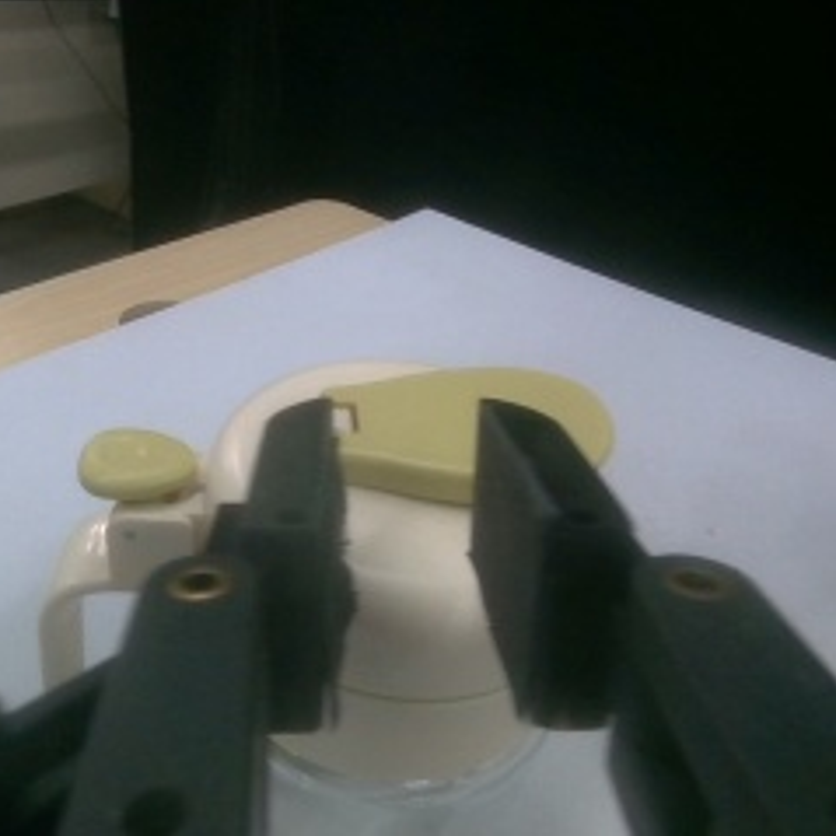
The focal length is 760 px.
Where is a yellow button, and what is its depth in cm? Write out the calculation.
Pixel: (138, 463)
Endpoints: (78, 466), (194, 466)
Apparent size = 194 - 78 = 116 px
Actual size: about 2.1 cm
Distance = focal length * actual size / apparent size = 760 * 2.1 / 116 = 13.8 cm
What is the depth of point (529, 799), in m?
0.211
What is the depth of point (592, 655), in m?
0.075
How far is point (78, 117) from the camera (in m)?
1.511
